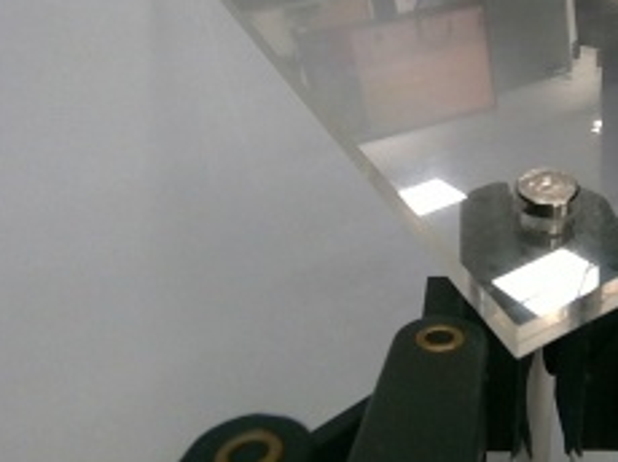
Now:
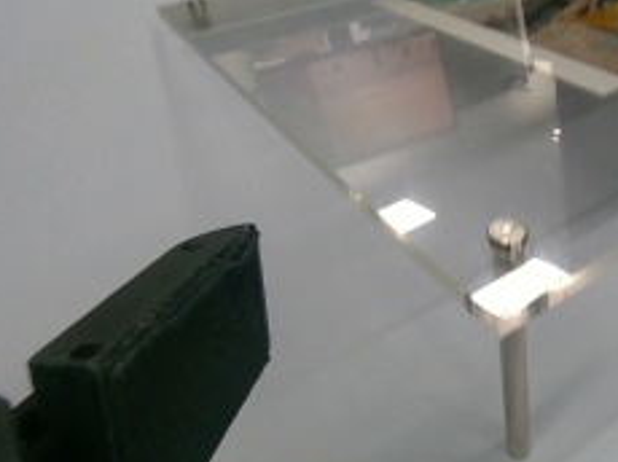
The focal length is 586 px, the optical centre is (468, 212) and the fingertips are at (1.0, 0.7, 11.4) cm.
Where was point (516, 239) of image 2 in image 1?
[560, 199]
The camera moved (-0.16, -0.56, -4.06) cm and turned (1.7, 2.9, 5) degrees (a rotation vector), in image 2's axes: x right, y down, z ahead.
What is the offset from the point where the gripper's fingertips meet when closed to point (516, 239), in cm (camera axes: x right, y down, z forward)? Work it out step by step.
Match in image 1: (560, 199)
Lens distortion: small
Corrected for the turn = (560, 199) rotated by (-1.7, -2.9, -5) degrees = (529, 210)
Shift in y = 210 - 239 = -29 px
Pixels from centre = 210 - 212 = -2 px
Depth = (focal length · move down - pixels from centre · move ahead) / shift = (586 · (-0.56) - (-2) · (-4.06)) / (-29) = (-328.16 - 8.12) / (-29) = -336.28 / (-29) = 11.6 cm
Right of the camera = (x - centre x) · depth / focal length = (516 - 468) · 11.6 / 586 = 1.0 cm
Down from the camera = (y - centre y) · depth / focal length = (239 - 212) · 11.6 / 586 = 0.5 cm
Offset = (right, down, depth) - fingertips = (1.0, 0.5, 11.6) - (1.0, 0.7, 11.4) = (0.0, -0.2, 0.2) cm
If I closed now, would that point be between the fingertips? yes
